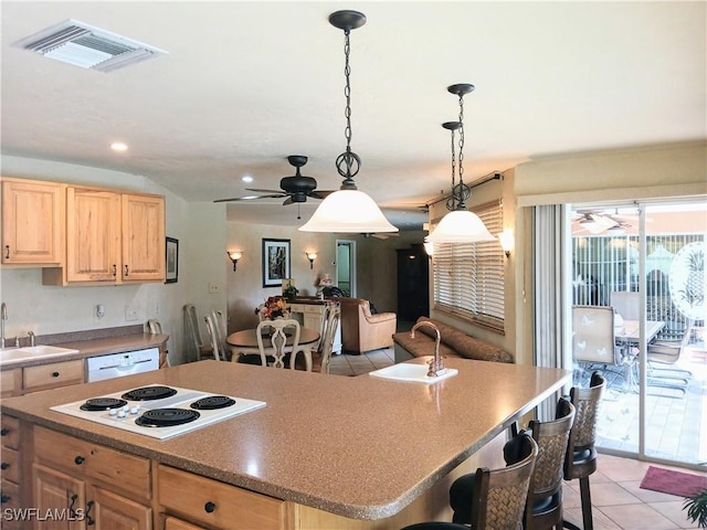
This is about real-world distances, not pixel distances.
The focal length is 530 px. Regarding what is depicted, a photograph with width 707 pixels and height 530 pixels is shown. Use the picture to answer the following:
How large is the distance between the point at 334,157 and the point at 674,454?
3.55 meters

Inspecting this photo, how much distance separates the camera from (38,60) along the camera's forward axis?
7.27 feet

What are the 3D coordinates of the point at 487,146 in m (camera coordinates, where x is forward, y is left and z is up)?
(3.86, -0.98, 0.87)

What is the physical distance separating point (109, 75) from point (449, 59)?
1529 mm

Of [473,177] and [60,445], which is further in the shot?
[473,177]

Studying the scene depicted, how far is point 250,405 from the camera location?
2242mm

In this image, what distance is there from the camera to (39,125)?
10.5ft

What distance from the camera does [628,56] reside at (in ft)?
7.25

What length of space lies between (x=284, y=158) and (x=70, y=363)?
7.30 ft

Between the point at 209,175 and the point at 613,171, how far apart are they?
350cm

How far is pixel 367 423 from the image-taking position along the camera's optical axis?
202 cm

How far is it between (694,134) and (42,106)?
400 cm

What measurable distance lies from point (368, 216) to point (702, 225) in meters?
3.13

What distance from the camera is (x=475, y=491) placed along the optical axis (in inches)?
58.5

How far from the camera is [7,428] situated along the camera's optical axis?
7.88 ft

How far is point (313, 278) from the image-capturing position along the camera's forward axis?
39.7 ft

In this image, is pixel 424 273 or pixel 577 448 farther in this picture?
pixel 424 273

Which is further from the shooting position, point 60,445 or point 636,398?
point 636,398

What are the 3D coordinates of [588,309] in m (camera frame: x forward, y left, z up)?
(4.48, -2.00, -0.38)

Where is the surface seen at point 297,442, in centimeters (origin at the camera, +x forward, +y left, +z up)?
(180, 19, -61)

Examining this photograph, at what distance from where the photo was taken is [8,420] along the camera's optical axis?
2404 millimetres

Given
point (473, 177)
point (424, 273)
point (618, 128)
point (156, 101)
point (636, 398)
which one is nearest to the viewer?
point (156, 101)

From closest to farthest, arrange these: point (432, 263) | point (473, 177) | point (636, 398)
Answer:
point (636, 398) < point (473, 177) < point (432, 263)
